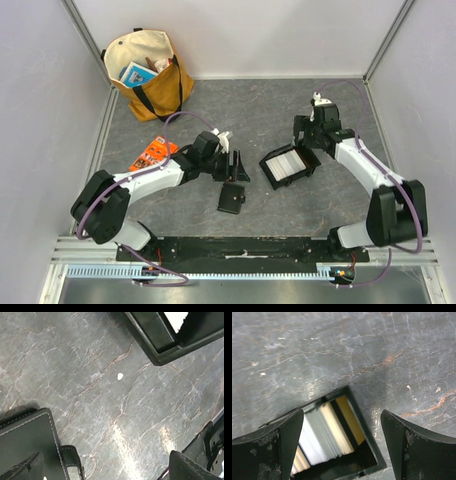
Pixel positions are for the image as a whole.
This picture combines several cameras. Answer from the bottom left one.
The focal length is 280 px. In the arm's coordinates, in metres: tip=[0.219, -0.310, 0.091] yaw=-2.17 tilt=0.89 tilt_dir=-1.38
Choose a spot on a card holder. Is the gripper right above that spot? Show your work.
Card holder: at (4, 464)
Spot straight below the gripper: (42, 429)
Gap right in the image: about -0.031 m
Gap up in the image: about -0.018 m
Image right, in the arm's axes = (cos(yaw), sin(yaw)) = (cos(-2.17), sin(-2.17)) = (-0.564, -0.826)
Image up, in the arm's axes = (-sin(yaw), cos(yaw)) = (0.826, -0.564)
Move = gap right * image right + gap up * image up = -0.031 * (-0.564, -0.826) + (-0.018) * (0.826, -0.564) = (0.003, 0.036) m
Goal = tip + move = (0.219, -0.310) + (0.003, 0.036) = (0.222, -0.274) m
Distance to move = sqrt(0.003^2 + 0.036^2) = 0.036 m
Lined up (within 0.02 m)? 0.036 >= 0.02, so no
